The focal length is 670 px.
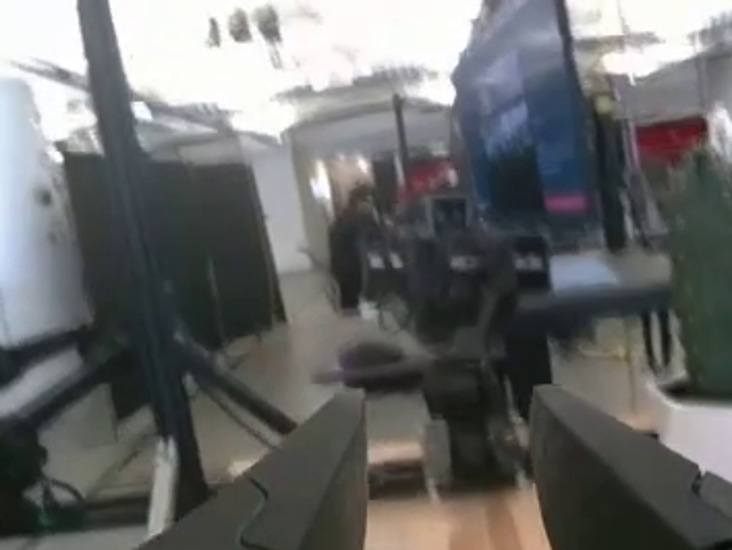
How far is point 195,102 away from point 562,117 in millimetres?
4017

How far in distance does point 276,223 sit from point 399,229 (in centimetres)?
435.3

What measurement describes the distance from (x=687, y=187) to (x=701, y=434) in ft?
0.727

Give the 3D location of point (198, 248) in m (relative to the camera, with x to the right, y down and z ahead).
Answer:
(-1.123, -0.177, 4.571)

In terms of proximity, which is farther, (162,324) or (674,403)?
(162,324)

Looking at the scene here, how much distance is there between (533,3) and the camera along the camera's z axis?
1148 mm

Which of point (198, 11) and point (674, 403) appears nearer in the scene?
point (674, 403)

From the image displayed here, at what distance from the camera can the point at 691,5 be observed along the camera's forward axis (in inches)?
171.25

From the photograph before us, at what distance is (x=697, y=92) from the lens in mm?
4530

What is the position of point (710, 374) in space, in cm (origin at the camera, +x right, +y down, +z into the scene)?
(32.0, 9.3, 61.2)

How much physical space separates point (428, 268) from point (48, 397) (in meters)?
0.563

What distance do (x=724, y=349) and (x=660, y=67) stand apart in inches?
177.42

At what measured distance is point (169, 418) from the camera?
81.7cm

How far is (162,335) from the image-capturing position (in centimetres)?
80.6

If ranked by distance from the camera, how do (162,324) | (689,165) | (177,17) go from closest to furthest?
(689,165)
(162,324)
(177,17)

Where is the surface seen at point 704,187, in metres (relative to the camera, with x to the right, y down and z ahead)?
(0.298, -0.077, 0.585)

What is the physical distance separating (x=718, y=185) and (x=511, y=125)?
76.3cm

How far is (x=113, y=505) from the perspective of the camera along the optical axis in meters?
0.863

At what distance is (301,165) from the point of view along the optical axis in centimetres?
484.2

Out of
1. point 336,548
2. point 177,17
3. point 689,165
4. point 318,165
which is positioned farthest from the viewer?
point 318,165

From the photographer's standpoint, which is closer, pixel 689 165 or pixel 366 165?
pixel 689 165

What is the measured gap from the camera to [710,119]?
455.1cm

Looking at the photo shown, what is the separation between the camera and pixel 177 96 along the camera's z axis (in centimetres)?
470.2
